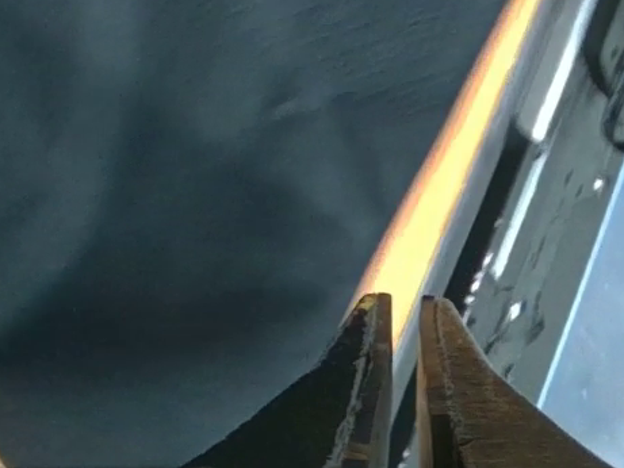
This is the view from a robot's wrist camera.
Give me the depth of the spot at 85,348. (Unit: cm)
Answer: 16.7 cm
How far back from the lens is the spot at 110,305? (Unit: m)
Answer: 0.169 m
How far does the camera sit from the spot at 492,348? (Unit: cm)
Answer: 35.2 cm
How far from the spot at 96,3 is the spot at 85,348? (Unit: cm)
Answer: 6.2 cm
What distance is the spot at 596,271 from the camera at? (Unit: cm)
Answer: 45.4 cm
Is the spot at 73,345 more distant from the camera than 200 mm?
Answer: No
